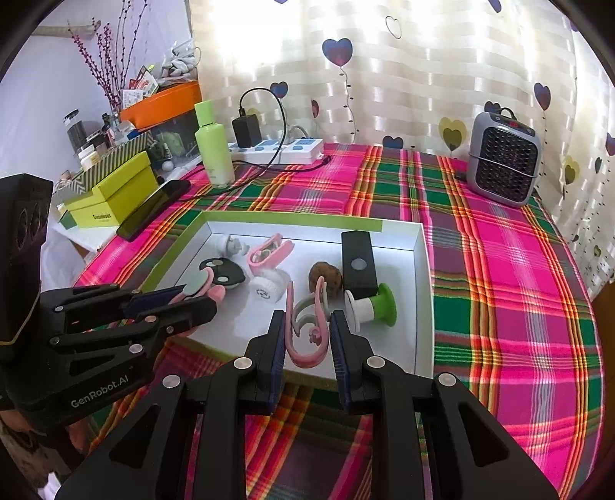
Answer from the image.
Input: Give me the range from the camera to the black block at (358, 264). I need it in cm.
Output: 19.0 cm
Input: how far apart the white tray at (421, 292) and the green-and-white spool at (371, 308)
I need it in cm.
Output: 4.8 cm
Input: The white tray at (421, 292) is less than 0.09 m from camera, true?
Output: no
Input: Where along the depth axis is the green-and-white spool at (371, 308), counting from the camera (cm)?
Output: 15.8 cm
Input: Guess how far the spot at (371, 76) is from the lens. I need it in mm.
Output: 352 mm
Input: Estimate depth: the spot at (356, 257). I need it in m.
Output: 0.196 m
